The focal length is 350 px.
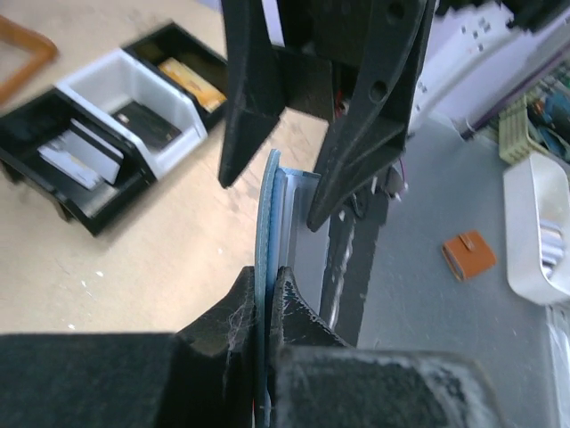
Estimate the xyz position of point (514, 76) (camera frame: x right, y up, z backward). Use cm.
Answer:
(48.9, 30.6, -74.4)

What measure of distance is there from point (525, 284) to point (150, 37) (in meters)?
0.814

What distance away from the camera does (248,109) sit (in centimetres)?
20.4

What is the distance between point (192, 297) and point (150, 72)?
35.3cm

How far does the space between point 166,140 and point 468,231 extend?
2.016 feet

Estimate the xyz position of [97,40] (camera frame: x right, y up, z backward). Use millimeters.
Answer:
(-353, 324, -630)

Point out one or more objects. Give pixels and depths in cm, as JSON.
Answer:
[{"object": "three-compartment tray", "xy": [175, 150], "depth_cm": 53.8}, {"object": "card holder", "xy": [264, 209], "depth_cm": 13.0}]

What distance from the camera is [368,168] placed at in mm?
212

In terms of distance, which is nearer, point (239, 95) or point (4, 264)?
point (239, 95)

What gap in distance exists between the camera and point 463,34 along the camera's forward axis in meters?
0.464

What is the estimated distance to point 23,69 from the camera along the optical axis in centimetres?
53.2

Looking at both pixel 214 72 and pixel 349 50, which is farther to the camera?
pixel 214 72

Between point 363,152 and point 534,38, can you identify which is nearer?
point 363,152

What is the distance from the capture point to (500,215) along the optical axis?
777 millimetres

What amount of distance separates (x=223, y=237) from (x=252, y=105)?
35.9 cm

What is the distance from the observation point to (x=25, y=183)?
47.8 cm

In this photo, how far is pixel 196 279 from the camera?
49.9cm

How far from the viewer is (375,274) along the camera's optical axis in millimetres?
597
